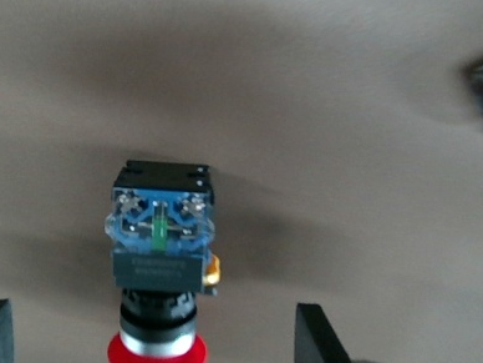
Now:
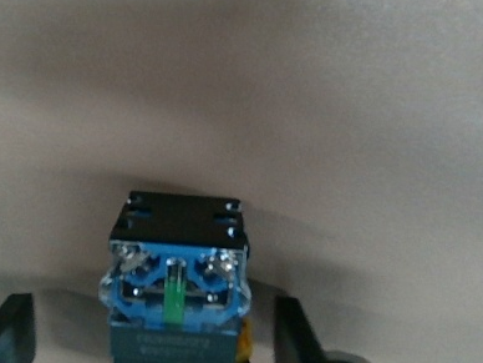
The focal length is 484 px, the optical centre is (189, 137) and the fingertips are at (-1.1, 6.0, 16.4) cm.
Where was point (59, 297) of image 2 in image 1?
[70, 248]
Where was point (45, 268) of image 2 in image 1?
[61, 222]
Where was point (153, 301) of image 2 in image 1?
[144, 234]
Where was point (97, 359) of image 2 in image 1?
[99, 299]
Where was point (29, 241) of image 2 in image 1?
[48, 201]
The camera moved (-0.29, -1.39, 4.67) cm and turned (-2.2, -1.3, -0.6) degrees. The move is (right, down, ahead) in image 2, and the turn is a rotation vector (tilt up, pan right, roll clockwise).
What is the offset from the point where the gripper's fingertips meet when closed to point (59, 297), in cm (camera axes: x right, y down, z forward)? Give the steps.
Same point in image 1: (70, 248)
Lens distortion: small
With the camera's turn undone = (70, 248) rotated by (2.2, 1.3, 0.6) degrees = (81, 227)
Disparity in y = 227 - 297 = -70 px
Pixels from centre = 227 - 137 = 90 px
Depth = (focal length × move down - pixels from centre × move ahead) / disparity = (484 × (-1.39) - 90 × 4.67) / (-70) = (-672.76 - 420.3) / (-70) = -1093.06 / (-70) = 15.6 cm
Right of the camera = (x - centre x) × depth / focal length = (59 - 189) × 15.6 / 484 = -4.2 cm
Down from the camera = (y - centre y) × depth / focal length = (297 - 137) × 15.6 / 484 = 5.2 cm
From the fingertips = (right, down, depth) - fingertips = (-4.2, 5.2, 15.6) - (-1.1, 6.0, 16.4) = (-3.1, -0.8, -0.8) cm
Is that point where the fingertips would close? maybe
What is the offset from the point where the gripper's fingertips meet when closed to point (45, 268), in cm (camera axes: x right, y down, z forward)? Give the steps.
Same point in image 1: (61, 222)
Lens distortion: small
With the camera's turn undone = (61, 222) rotated by (2.2, 1.3, 0.6) degrees = (73, 201)
Disparity in y = 201 - 268 = -67 px
Pixels from centre = 201 - 137 = 64 px
Depth = (focal length × move down - pixels from centre × move ahead) / disparity = (484 × (-1.39) - 64 × 4.67) / (-67) = (-672.76 - 298.88) / (-67) = -971.64 / (-67) = 14.5 cm
Right of the camera = (x - centre x) × depth / focal length = (45 - 189) × 14.5 / 484 = -4.3 cm
Down from the camera = (y - centre y) × depth / focal length = (268 - 137) × 14.5 / 484 = 3.9 cm
From the fingertips = (right, down, depth) - fingertips = (-4.3, 3.9, 14.5) - (-1.1, 6.0, 16.4) = (-3.2, -2.1, -1.9) cm
Is that point where the fingertips would close? no
